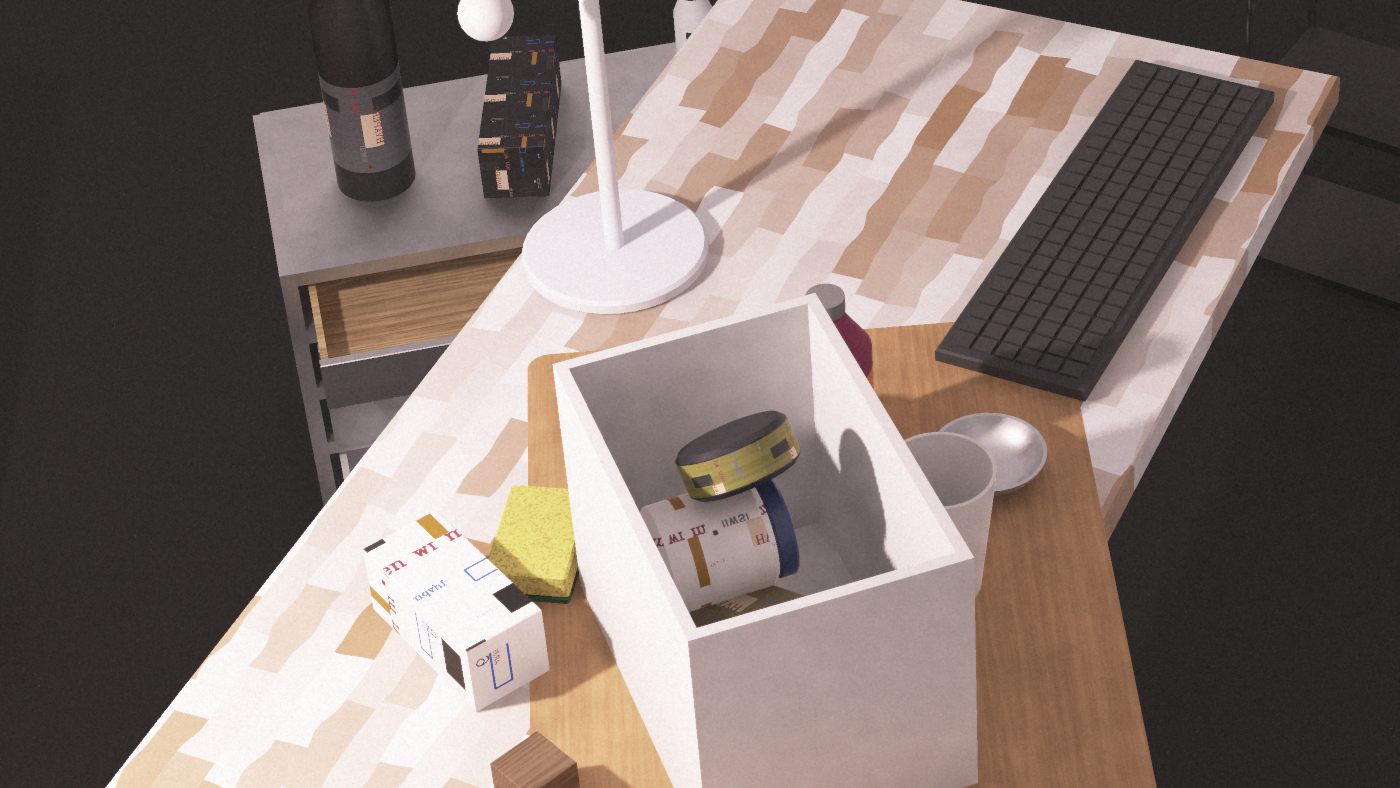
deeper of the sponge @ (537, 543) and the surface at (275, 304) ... The surface at (275, 304).
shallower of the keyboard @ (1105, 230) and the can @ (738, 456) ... The can.
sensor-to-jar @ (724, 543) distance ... 2.3 m.
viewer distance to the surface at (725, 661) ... 2.2 m.
